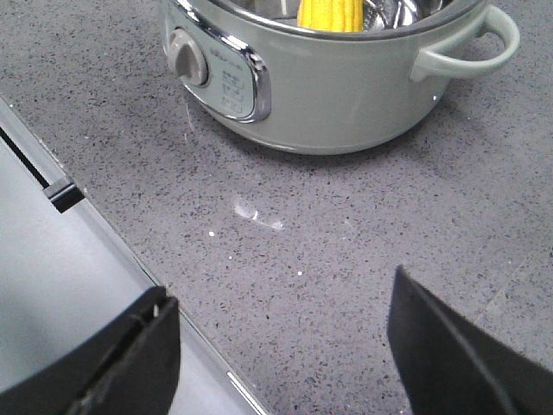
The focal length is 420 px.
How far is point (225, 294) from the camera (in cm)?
30.1
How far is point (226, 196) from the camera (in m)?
0.340
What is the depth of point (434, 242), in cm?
33.0
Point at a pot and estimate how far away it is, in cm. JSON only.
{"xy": [346, 86], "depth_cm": 27.4}
